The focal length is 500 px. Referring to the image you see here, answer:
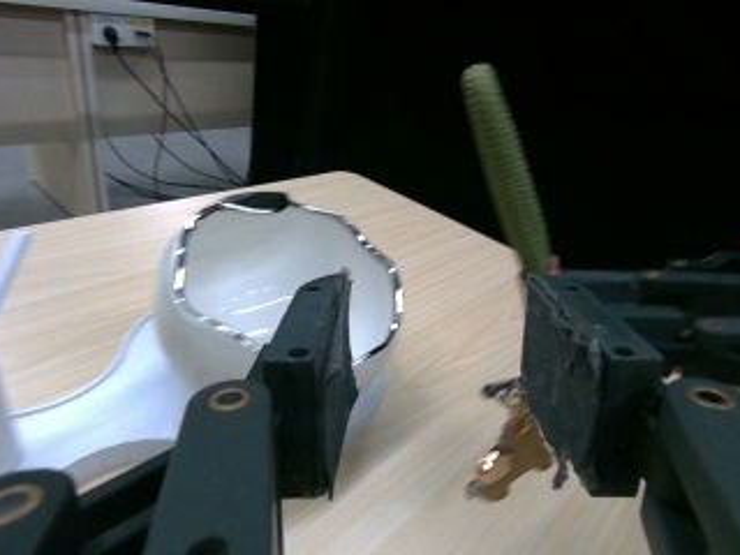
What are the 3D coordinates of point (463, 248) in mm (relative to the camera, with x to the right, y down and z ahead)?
(105, -32, 557)

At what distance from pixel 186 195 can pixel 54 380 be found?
165.6 cm

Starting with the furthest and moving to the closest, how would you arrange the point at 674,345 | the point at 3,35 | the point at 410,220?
1. the point at 3,35
2. the point at 410,220
3. the point at 674,345

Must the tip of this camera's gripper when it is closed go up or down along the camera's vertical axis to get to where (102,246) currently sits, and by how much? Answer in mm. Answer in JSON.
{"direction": "up", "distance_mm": 35}

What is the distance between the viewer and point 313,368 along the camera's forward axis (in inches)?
2.90

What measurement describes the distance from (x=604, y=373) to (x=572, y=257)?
105.4 centimetres

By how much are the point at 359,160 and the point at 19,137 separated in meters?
0.952

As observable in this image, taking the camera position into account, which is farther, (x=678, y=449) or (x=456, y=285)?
(x=456, y=285)

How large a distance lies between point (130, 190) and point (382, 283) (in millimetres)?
1743

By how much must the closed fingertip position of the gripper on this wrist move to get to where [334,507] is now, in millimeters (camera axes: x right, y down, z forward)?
(-34, 112, 148)

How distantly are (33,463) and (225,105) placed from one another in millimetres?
1778

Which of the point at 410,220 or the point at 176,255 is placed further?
the point at 410,220

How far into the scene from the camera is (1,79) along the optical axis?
1.355 m

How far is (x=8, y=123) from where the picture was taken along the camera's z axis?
1413 millimetres

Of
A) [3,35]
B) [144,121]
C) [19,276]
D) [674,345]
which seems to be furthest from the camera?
[144,121]

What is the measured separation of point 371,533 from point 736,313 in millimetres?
193

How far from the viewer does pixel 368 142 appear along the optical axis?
4.562 feet

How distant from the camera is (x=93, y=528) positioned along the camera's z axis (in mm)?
62

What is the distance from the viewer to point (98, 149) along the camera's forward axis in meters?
1.559

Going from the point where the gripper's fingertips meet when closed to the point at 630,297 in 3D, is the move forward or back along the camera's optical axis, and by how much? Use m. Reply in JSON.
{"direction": "forward", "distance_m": 0.074}

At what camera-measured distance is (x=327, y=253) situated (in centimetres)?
32.9

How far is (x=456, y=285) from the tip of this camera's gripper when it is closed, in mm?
375

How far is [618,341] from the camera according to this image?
0.074 m

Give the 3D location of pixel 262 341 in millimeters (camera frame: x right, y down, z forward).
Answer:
(-67, 40, 318)

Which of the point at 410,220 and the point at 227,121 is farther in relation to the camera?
the point at 227,121

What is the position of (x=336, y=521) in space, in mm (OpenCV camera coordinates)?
(-17, 123, 254)

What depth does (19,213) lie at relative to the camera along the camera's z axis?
170.7 cm
